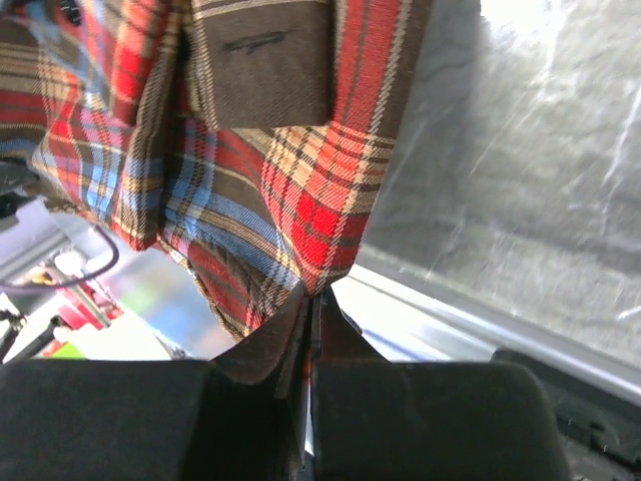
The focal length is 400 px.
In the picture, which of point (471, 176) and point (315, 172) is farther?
point (471, 176)

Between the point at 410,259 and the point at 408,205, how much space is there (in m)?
0.034

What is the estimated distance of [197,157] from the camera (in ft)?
0.542

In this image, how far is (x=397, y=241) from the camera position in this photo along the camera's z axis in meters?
0.194

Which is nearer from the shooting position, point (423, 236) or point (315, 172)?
point (315, 172)

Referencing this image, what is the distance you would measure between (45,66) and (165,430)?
23.1cm

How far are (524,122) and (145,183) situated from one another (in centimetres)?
14.3

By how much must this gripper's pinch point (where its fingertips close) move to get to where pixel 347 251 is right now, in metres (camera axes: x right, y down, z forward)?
(0.011, -0.015, -0.028)

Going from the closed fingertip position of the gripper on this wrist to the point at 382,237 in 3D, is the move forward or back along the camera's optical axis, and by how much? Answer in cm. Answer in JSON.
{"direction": "forward", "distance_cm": 4.9}

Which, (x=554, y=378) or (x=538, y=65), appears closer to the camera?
(x=538, y=65)

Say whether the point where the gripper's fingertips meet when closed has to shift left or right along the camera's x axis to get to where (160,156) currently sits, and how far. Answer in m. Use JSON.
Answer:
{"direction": "left", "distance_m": 0.064}

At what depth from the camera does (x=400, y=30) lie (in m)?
0.096

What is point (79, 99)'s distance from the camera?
0.181 m

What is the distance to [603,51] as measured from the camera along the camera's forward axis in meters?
0.098

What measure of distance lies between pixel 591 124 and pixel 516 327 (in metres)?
0.103

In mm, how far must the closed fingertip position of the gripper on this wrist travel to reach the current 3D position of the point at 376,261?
73

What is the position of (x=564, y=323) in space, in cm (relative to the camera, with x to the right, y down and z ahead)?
(9.9, 3.5, 16.3)

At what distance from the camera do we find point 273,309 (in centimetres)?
15.5

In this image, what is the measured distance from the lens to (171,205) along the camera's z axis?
0.175 metres

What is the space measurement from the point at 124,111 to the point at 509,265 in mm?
163

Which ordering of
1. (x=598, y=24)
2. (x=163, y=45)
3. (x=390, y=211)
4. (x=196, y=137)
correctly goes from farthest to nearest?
1. (x=390, y=211)
2. (x=196, y=137)
3. (x=163, y=45)
4. (x=598, y=24)

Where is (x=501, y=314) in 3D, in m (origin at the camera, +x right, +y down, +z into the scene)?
(0.080, 0.035, 0.182)

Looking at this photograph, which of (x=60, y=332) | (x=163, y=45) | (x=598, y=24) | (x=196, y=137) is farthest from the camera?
(x=60, y=332)

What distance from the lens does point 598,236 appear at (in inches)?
5.11

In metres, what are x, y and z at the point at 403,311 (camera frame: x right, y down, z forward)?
(0.044, 0.043, 0.230)

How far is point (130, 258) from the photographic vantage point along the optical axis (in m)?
0.557

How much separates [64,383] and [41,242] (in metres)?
0.928
